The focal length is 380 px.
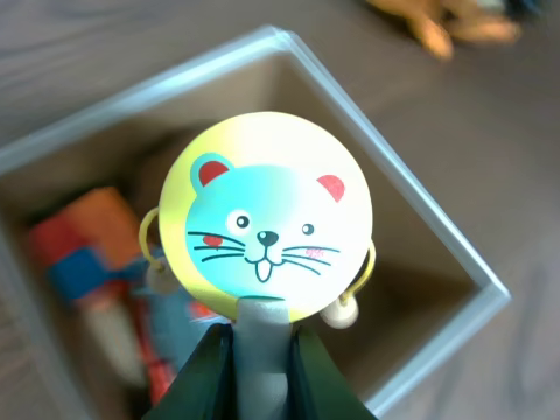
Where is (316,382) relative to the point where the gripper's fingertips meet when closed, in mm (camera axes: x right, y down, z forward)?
(14, -4, -28)

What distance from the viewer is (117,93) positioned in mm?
303

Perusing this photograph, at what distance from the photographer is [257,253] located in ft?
0.300

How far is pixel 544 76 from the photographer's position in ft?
1.297

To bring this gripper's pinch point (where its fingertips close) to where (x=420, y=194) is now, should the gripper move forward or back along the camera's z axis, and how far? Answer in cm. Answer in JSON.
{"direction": "forward", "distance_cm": 11.0}

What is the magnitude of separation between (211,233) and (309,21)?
1.111ft

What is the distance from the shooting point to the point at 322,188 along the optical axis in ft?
0.311

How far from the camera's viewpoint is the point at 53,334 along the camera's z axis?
15.5cm

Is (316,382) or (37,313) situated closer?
(316,382)

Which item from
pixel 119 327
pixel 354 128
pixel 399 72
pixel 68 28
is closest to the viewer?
pixel 354 128

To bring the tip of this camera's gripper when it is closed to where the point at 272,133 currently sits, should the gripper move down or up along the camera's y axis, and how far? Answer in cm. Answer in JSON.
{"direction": "up", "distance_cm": 5.3}

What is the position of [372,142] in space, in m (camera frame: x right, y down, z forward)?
(0.050, -0.037, 0.210)

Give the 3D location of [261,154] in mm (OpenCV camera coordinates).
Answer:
(-5, -14, 94)

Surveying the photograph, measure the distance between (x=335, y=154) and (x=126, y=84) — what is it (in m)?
0.270

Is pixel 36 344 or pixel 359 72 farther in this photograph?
pixel 359 72

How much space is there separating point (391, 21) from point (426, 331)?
0.317 meters

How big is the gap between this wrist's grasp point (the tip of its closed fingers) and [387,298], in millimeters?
206

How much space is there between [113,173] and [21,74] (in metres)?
0.149

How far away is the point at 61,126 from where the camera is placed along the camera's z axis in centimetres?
18.4

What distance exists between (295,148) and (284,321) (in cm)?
4.2

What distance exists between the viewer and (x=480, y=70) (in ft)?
1.257

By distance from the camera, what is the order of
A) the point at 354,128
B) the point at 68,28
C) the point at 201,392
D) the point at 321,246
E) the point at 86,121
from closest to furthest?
the point at 201,392 → the point at 321,246 → the point at 86,121 → the point at 354,128 → the point at 68,28

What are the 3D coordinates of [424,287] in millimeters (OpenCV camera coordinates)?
(88, 48, 239)

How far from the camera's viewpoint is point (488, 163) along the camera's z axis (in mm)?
343

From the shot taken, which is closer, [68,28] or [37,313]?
[37,313]

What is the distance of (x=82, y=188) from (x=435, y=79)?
12.78 inches

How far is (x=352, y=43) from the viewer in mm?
369
